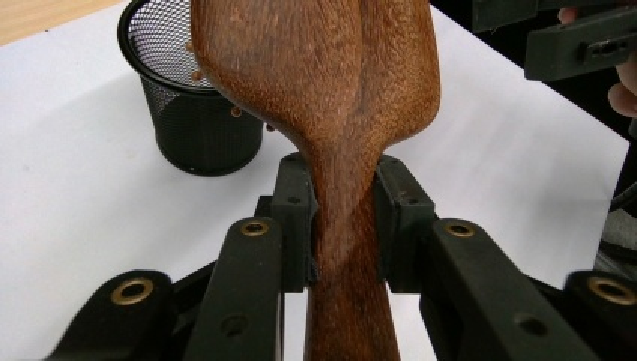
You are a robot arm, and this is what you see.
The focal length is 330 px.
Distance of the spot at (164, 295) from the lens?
0.058 meters.
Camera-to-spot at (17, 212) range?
0.208 meters.
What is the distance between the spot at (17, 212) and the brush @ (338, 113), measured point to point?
0.240 meters.
